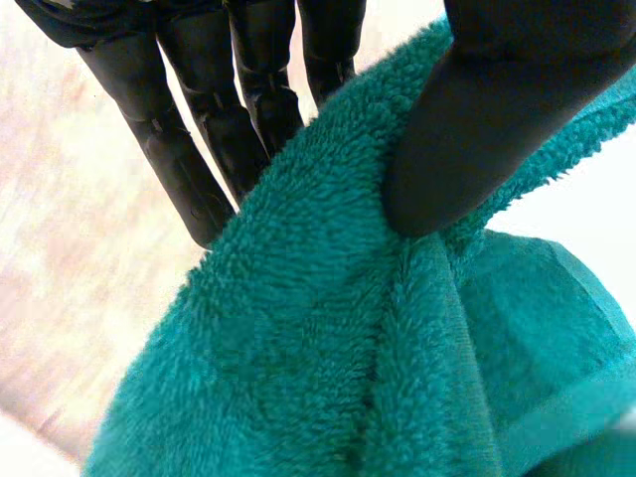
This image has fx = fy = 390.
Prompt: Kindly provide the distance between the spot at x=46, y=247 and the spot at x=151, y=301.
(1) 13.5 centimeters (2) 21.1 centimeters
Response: 1

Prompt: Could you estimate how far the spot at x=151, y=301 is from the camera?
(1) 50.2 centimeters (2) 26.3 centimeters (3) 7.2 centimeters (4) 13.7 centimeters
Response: 1

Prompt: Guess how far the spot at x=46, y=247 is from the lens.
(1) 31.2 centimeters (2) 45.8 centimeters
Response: 2

